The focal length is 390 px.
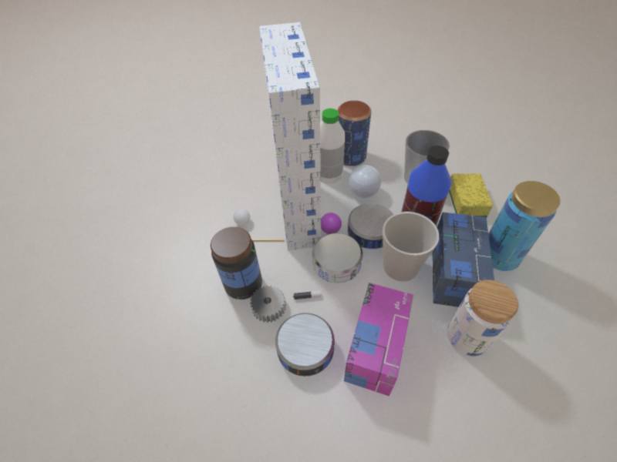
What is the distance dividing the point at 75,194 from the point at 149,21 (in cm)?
82.1

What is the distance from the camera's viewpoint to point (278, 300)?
60.3 centimetres

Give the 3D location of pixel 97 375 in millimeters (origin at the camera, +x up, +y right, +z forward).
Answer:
(-210, -306, 559)

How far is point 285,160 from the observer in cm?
52.7

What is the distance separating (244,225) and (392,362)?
1.239ft

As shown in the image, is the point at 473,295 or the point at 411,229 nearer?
the point at 473,295

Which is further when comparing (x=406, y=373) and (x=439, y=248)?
(x=439, y=248)

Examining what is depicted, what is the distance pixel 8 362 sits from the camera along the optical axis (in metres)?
0.575

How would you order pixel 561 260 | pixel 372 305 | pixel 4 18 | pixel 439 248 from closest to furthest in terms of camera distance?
pixel 372 305 < pixel 439 248 < pixel 561 260 < pixel 4 18

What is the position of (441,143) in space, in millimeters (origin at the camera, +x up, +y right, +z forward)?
(169, 256, 743)

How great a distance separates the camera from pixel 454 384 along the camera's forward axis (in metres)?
0.537

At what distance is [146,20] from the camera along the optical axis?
1.313 meters

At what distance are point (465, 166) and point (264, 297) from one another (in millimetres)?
510

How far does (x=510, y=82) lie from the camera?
3.309ft

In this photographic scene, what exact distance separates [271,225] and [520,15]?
45.39 inches

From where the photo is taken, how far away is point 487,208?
2.302 feet

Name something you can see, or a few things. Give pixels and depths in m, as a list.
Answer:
- ball (365,181): 0.717 m
- can (305,344): 0.543 m
- box (295,129): 0.490 m

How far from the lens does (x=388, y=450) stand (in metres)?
0.488
